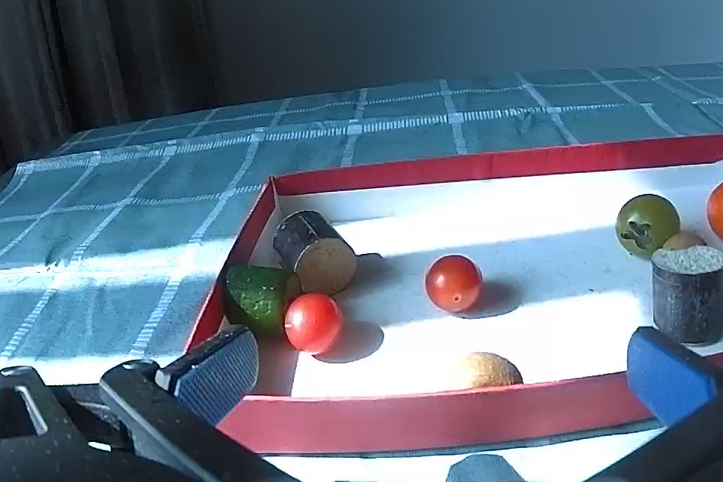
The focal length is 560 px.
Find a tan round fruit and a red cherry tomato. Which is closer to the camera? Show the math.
Tan round fruit: pixel (477, 370), depth ≈ 19.5 cm
Red cherry tomato: pixel (451, 282), depth ≈ 25.2 cm
Depths: 19.5 < 25.2
Closer: tan round fruit
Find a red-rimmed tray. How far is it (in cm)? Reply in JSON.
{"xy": [535, 214], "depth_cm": 33.8}
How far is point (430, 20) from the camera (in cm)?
117.8
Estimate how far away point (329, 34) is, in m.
1.23
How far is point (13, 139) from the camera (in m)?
0.71
